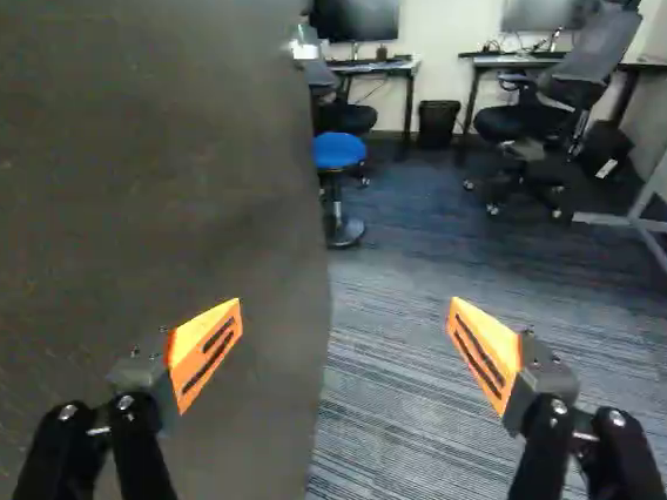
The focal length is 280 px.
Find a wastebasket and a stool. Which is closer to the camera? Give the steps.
Wastebasket: at (438, 123), depth: about 262.6 cm
Stool: at (339, 151), depth: about 134.8 cm
Depths: 134.8 < 262.6
Answer: stool
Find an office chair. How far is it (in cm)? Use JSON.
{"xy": [581, 62], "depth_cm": 145.2}
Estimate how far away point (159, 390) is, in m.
0.112
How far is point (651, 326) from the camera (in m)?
1.105
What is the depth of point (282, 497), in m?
0.603
